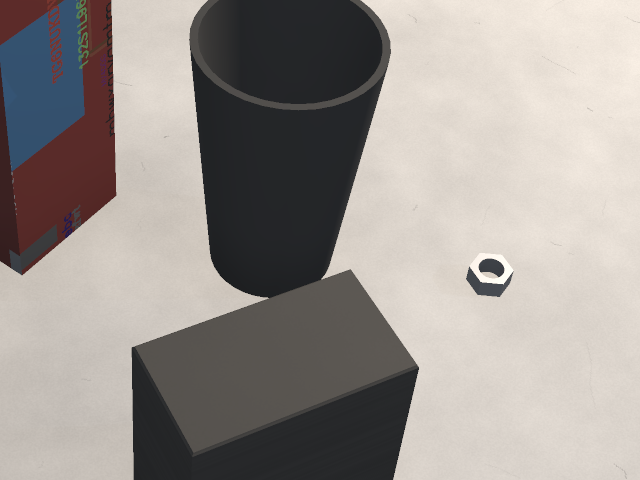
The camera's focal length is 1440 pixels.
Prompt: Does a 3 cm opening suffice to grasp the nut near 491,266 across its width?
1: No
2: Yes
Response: 2

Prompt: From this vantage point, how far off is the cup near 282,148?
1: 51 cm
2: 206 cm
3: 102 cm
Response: 1

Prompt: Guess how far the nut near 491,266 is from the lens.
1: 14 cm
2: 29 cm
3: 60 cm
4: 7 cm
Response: 3

